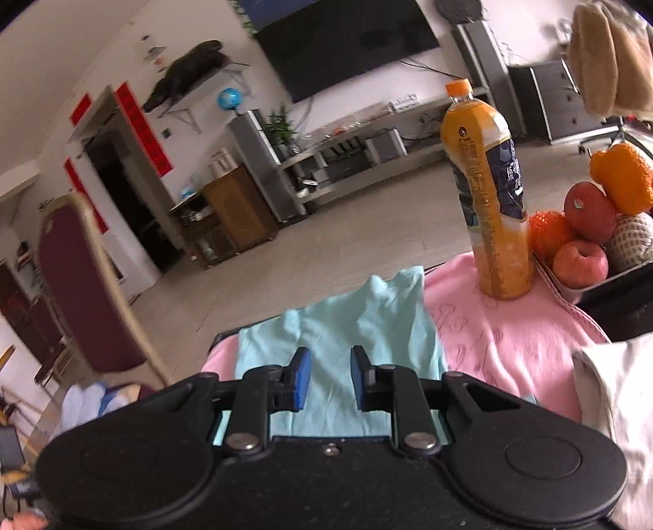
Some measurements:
Determine the distance from the orange juice bottle @ (489, 195) to the shirt @ (347, 326). Approx. 309 mm.
Depth reading at the orange juice bottle @ (489, 195)? Approx. 317 mm.
I'm trying to tell which is farther from the camera, the shirt @ (347, 326) or point (281, 488). The shirt @ (347, 326).
Depth reading at point (288, 167)? Approx. 2239 mm.
